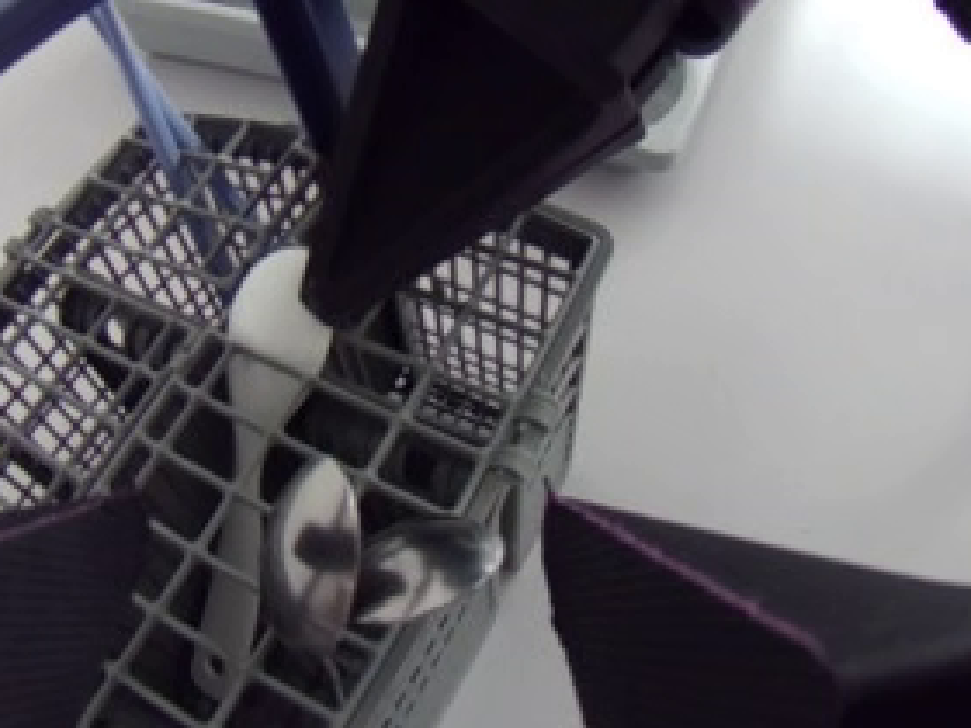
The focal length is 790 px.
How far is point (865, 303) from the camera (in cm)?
29.2
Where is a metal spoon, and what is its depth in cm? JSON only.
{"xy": [431, 559], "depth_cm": 11.5}
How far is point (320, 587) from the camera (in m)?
0.112
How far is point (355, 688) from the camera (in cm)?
12.6
